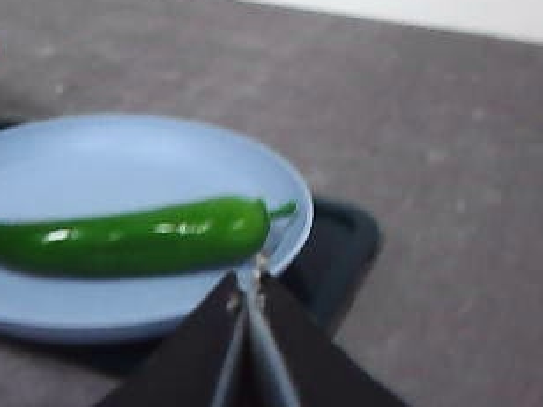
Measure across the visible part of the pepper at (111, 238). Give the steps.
True span ≈ 2.6 cm
Opposite edges: (110, 217), (113, 275)
Span in the image = √((113 - 110)² + (275 - 217)²) = 58 px
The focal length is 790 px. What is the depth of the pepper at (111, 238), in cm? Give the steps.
Distance from the camera = focal length × true span / span in the image = 790 × 2.6 / 58 = 35.4 cm
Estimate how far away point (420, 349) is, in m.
0.35
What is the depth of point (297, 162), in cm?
49.6
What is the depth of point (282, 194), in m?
0.41
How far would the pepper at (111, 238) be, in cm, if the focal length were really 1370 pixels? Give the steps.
Distance from the camera = focal length × true span / span in the image = 1370 × 2.6 / 58 = 61.4 cm
